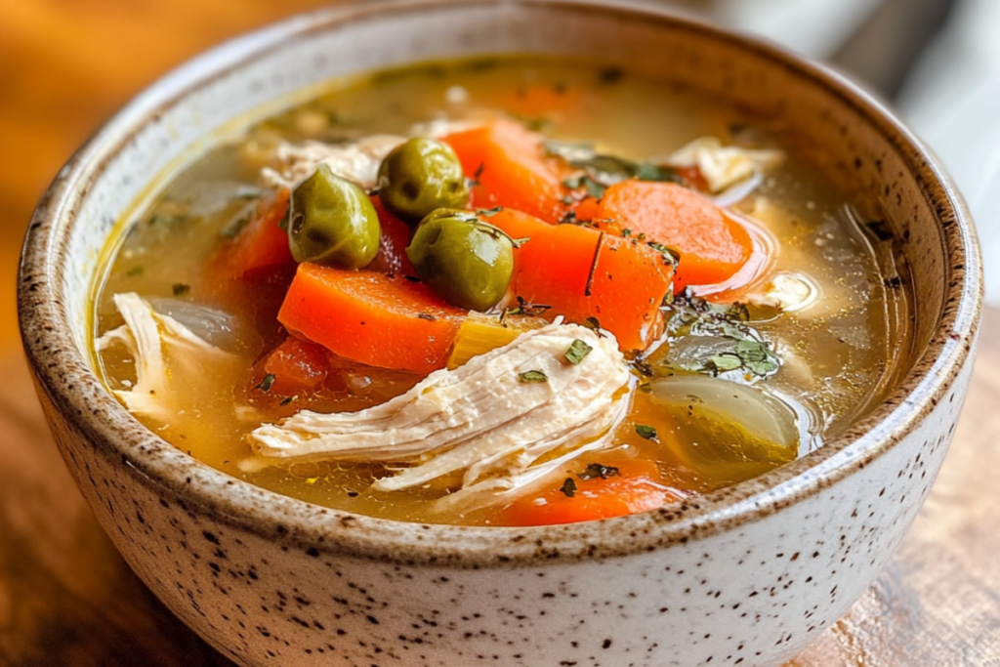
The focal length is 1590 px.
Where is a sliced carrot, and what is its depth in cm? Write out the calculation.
Location: (370, 318)
Endpoints: (286, 296), (454, 338)
Size in pixels = √((454 - 286)² + (338 - 296)²) = 173 px
Physical size ≈ 2.4 cm
Distance from the camera = focal length × physical size / size in pixels = 1590 × 2.4 / 173 = 22.1 cm
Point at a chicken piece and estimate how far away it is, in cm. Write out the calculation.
Location: (476, 417)
Endpoints: (242, 465), (626, 384)
Size in pixels = √((626 - 242)² + (465 - 384)²) = 392 px
Physical size ≈ 5.2 cm
Distance from the camera = focal length × physical size / size in pixels = 1590 × 5.2 / 392 = 21.1 cm
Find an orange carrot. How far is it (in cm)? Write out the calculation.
Location: (589, 277)
Endpoints: (487, 219), (661, 315)
Size in pixels = √((661 - 487)² + (315 - 219)²) = 199 px
Physical size ≈ 2.8 cm
Distance from the camera = focal length × physical size / size in pixels = 1590 × 2.8 / 199 = 22.4 cm
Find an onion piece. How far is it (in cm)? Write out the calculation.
Location: (731, 405)
Endpoints: (651, 381), (797, 429)
Size in pixels = √((797 - 651)² + (429 - 381)²) = 154 px
Physical size ≈ 2.1 cm
Distance from the camera = focal length × physical size / size in pixels = 1590 × 2.1 / 154 = 21.7 cm
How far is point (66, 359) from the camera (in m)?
0.200
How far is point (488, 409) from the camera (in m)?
0.209
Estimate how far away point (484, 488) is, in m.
0.205
